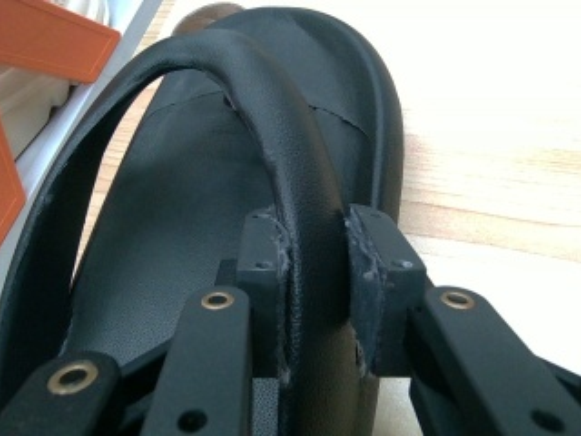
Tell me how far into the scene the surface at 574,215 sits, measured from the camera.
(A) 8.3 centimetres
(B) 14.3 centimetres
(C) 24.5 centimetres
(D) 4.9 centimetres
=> B
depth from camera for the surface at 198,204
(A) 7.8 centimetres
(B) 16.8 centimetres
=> B
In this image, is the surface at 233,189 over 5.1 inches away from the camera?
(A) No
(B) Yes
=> B
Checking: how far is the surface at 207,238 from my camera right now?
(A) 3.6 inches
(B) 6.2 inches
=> B
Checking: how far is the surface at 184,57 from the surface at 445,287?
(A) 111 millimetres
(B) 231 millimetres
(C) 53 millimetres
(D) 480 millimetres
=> A
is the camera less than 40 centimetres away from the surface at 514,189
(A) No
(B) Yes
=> B
